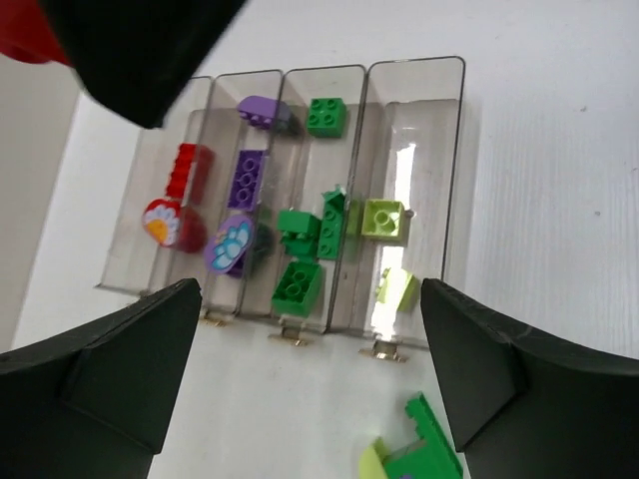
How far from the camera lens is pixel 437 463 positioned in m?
0.274

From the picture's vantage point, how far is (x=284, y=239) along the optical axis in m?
0.365

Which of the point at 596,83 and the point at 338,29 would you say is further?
the point at 338,29

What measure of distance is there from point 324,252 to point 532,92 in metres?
0.228

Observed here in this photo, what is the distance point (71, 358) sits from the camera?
0.078 m

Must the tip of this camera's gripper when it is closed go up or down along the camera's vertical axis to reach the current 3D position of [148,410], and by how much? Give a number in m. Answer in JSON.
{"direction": "down", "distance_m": 0.030}

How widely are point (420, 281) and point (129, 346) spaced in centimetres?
27.1

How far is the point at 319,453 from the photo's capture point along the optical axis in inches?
13.13

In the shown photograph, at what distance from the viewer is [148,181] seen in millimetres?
436

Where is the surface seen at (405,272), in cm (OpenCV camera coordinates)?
(6.6, 2.2, 31.0)

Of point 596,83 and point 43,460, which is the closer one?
point 43,460

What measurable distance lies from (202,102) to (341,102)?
186 millimetres

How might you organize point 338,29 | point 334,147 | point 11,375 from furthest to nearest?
point 338,29
point 334,147
point 11,375

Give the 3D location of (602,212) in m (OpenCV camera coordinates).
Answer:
(0.216, -0.025, 0.298)

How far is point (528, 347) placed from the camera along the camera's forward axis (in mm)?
79

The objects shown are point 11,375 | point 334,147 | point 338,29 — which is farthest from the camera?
point 338,29

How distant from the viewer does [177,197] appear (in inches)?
16.59

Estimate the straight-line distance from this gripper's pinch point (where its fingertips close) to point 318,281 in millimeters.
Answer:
207

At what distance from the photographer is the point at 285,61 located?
436 mm

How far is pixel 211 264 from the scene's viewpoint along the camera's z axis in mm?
371

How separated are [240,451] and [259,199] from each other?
9.33 inches

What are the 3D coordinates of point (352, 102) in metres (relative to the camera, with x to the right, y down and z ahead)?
(0.030, -0.140, 0.383)

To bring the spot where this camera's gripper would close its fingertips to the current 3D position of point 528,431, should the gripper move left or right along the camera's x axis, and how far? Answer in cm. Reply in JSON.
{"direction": "right", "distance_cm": 4.5}

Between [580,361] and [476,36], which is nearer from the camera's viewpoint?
[580,361]

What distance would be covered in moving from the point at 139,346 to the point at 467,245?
0.283m

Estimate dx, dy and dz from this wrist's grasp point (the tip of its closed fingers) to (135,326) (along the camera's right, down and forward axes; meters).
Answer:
(-0.043, 0.005, -0.048)
